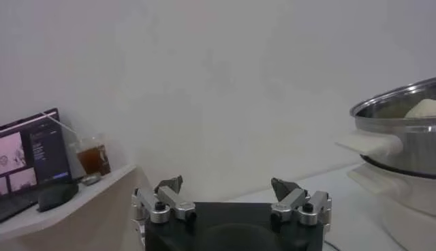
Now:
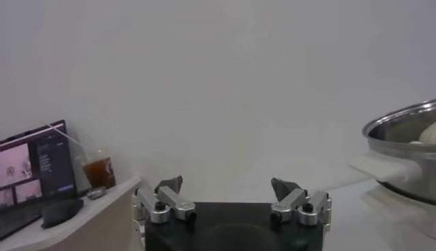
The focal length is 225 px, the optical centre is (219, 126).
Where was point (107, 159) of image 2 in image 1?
[102, 146]
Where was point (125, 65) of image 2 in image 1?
[117, 52]
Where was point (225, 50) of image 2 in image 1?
[218, 37]
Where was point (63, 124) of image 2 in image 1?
[56, 112]
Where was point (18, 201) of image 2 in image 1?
[13, 189]
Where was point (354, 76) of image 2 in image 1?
[345, 62]
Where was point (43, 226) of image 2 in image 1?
[39, 209]
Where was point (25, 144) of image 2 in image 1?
[17, 133]
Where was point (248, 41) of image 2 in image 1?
[241, 28]
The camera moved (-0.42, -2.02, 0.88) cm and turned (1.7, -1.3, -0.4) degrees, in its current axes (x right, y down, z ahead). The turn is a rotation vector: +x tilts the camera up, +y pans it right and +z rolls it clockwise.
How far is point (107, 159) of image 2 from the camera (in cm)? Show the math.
In image 1: (102, 146)
Lens distortion: small
With the camera's turn undone = (102, 146) rotated by (-1.7, 1.3, 0.4) degrees = (108, 152)
Parallax in y = 152 − 159 = -7 px, too small to triangulate
Estimated depth ≈ 66.2 cm
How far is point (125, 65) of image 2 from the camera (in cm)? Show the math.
In image 1: (117, 52)
Lens distortion: small
With the camera's turn undone = (117, 52) rotated by (-1.7, 1.3, 0.4) degrees = (124, 59)
Parallax in y = 59 − 65 = -6 px, too small to triangulate
Estimated depth ≈ 70.0 cm
